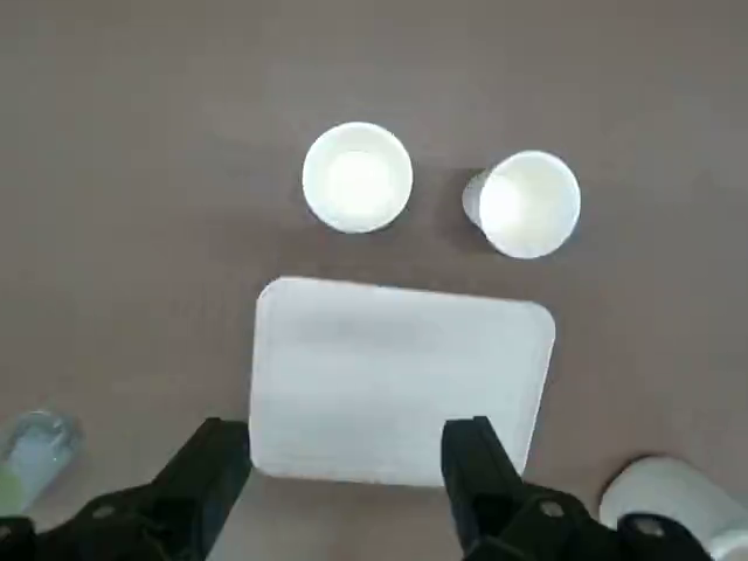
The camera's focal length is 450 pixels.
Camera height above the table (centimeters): 44.4
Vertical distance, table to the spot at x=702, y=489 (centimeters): 6.7
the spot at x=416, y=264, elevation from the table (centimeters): 0.0
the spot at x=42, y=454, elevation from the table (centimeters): 4.3
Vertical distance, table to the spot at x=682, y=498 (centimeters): 7.4
